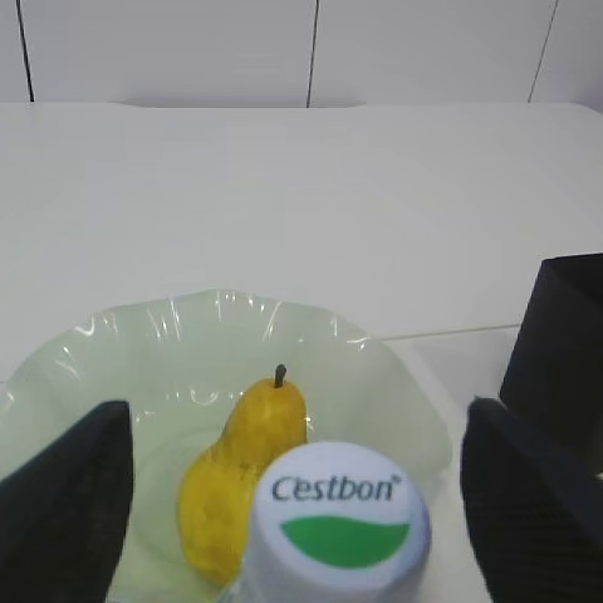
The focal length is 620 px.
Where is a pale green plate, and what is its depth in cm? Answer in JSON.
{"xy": [179, 357], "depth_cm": 37.4}
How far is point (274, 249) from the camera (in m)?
0.56
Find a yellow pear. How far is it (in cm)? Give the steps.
Location: (265, 426)
Edges: (190, 562), (285, 382)
Apparent size = √((285 − 190)² + (562 − 382)²) = 204 px
True size ≈ 8.5 cm
Depth = focal length × true size / apparent size = 620 × 8.5 / 204 = 25.8 cm
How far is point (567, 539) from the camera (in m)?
0.08
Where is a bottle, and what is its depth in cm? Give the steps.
Location: (341, 528)
Edges: (250, 522), (429, 522)
Apparent size = 429 − 250 = 179 px
True size ≈ 3.0 cm
Depth = focal length × true size / apparent size = 620 × 3.0 / 179 = 10.4 cm
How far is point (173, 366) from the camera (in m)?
0.37
